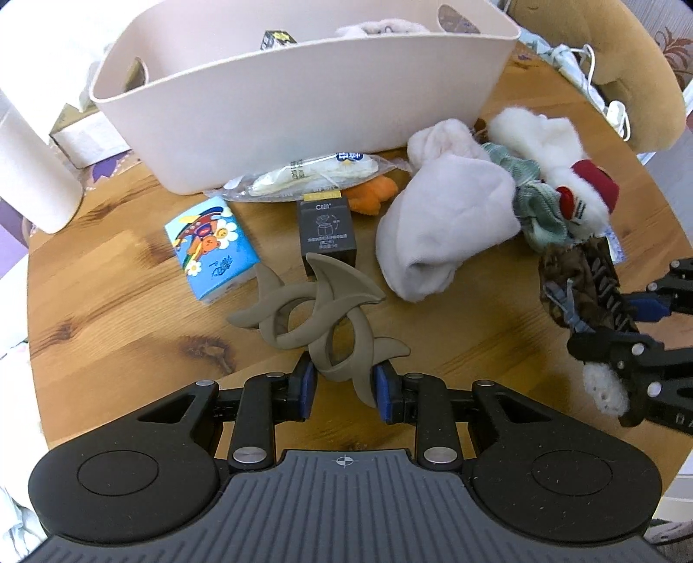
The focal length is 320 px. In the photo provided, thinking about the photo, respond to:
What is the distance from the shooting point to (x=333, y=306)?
5.25 inches

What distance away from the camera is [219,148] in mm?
185

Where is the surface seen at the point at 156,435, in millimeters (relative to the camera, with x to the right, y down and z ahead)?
(-44, 32, 67)

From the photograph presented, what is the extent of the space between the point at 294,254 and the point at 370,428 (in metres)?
0.119

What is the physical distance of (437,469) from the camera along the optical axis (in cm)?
6.1

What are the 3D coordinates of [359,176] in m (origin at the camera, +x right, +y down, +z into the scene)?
(0.014, -0.082, 0.204)

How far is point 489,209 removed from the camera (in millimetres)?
163

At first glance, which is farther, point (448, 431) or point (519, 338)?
point (519, 338)

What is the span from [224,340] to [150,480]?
0.147m

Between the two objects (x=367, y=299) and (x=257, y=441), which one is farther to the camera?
(x=367, y=299)

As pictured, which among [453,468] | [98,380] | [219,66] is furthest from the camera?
[98,380]

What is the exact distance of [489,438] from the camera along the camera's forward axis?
76 millimetres

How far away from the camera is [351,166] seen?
0.671 ft

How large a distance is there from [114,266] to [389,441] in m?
0.234

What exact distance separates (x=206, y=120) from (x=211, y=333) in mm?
129

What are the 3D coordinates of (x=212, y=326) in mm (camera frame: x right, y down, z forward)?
(-79, 15, 198)

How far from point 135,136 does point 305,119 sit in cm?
10.4

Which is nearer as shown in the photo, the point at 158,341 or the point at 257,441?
the point at 257,441

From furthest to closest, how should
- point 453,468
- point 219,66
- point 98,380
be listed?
point 98,380, point 219,66, point 453,468

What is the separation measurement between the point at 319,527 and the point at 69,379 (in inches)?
9.86

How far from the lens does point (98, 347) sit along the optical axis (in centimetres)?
19.7

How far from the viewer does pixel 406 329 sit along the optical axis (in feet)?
0.664

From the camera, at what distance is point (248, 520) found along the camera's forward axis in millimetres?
46
